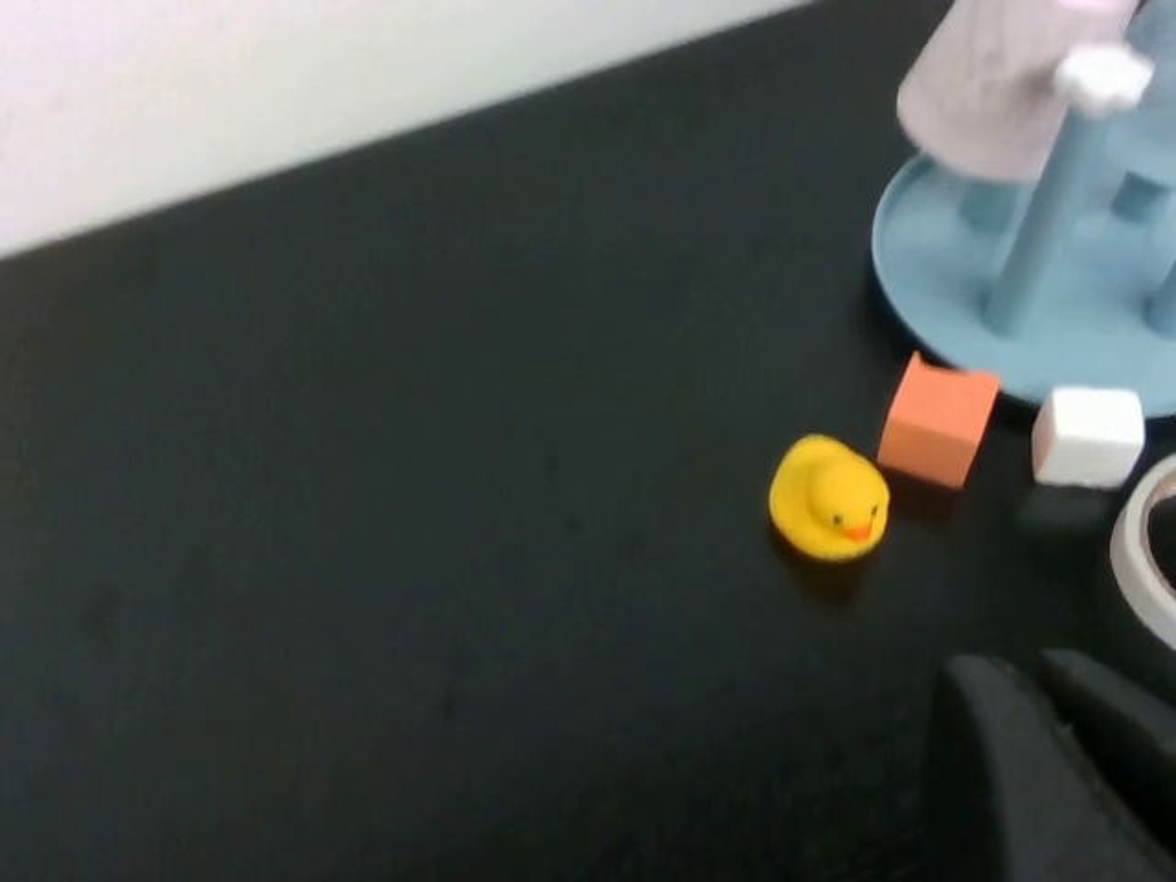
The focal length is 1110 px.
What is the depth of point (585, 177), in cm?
62.0
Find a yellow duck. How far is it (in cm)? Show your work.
Position in the image: (827, 497)
Edge pixels: (775, 474), (884, 528)
Apparent size = √((884 − 775)² + (528 − 474)²) = 122 px
Real size ≈ 5.0 cm
Depth = focal length × real size ÷ apparent size = 1110 × 5.0 ÷ 122 = 45.5 cm
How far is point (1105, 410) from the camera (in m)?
0.466
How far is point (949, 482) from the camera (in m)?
0.482
